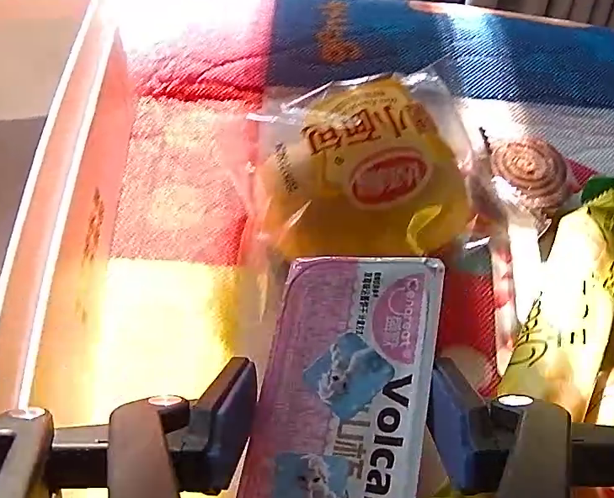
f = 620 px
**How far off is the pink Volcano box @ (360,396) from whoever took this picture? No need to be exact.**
The camera is separated from the pink Volcano box @ (360,396) by 12 cm.

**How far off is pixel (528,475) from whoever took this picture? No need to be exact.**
The camera is separated from pixel (528,475) by 7 cm.

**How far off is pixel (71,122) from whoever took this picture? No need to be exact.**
The camera is separated from pixel (71,122) by 18 cm.

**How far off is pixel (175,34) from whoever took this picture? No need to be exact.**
The camera is separated from pixel (175,34) by 30 cm.

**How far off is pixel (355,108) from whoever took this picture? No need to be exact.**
The camera is separated from pixel (355,108) by 21 cm.

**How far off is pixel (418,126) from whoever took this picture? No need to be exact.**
The camera is separated from pixel (418,126) by 20 cm.

